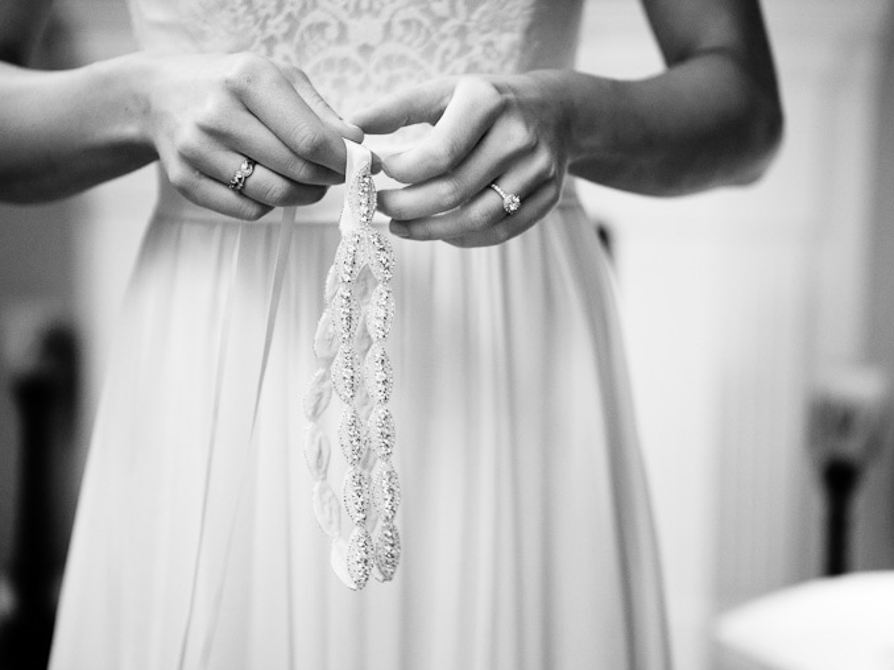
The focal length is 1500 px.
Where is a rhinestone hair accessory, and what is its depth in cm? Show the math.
Position in the image: (355, 395)
Endpoints: (355, 145), (355, 588)
Size in the image = 588 - 145 = 443 px
Physical size ≈ 24.5 cm
Distance = focal length · physical size / size in the image = 1500 · 24.5 / 443 = 83.0 cm
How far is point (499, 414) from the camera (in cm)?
95.5
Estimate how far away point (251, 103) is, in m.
0.771
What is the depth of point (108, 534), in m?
0.953
